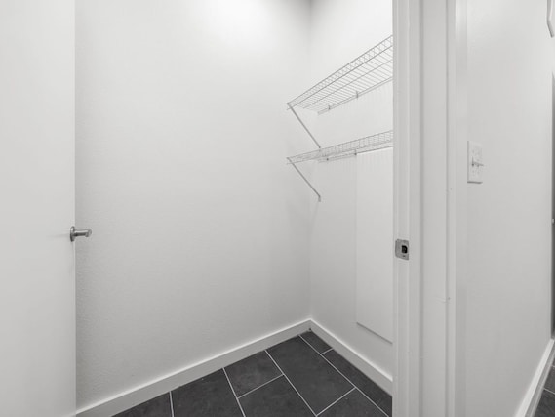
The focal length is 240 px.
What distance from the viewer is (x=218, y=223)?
4.88 feet

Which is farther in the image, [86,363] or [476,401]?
[86,363]

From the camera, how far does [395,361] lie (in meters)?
0.63

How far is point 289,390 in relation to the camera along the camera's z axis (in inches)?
50.9

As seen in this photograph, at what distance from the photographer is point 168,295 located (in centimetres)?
135

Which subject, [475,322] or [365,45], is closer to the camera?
[475,322]

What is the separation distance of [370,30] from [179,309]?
1.95 m

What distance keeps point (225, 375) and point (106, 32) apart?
193cm

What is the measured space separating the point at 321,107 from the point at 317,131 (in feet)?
0.55

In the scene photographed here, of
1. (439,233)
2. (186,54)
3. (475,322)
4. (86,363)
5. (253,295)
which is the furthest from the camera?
(253,295)

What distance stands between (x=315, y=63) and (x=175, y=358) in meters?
2.18

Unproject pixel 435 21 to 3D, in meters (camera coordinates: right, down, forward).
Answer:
(0.37, -0.43, 0.53)

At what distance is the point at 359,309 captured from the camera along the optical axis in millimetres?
1458

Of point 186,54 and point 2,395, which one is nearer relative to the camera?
point 2,395

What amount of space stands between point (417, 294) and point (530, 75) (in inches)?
45.3

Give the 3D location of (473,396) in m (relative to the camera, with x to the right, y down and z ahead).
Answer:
(0.56, 0.53, 0.65)

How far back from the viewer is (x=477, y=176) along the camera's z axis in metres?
0.60

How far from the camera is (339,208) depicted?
5.31 ft

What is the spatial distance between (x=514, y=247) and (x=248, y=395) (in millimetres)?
1423

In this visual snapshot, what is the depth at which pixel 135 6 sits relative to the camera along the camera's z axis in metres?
1.23

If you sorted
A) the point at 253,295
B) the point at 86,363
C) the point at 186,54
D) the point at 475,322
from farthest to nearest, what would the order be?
the point at 253,295 > the point at 186,54 > the point at 86,363 > the point at 475,322

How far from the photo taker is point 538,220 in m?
1.13

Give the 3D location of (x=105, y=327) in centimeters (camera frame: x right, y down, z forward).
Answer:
(-84, 58, 120)
